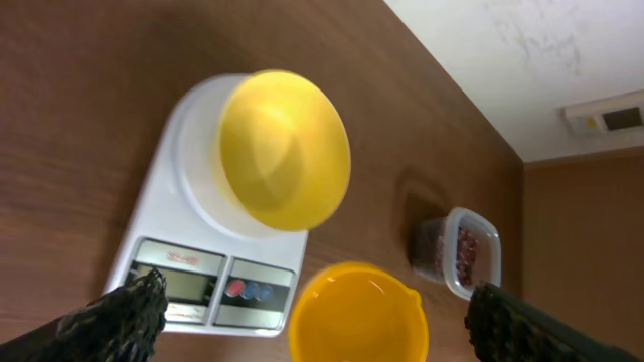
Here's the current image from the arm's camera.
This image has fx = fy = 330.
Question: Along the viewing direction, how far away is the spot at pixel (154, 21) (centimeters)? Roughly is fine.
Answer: Close to 27 centimeters.

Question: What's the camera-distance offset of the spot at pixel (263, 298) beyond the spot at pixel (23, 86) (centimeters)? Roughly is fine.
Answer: Roughly 8 centimeters farther from the camera.

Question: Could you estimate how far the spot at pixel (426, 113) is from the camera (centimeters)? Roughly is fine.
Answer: It's roughly 56 centimeters from the lens.

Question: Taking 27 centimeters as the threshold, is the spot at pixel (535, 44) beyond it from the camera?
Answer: yes

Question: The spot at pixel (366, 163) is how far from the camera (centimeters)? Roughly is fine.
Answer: Somewhere near 44 centimeters.

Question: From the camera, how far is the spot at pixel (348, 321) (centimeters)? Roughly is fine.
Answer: That's 17 centimeters.

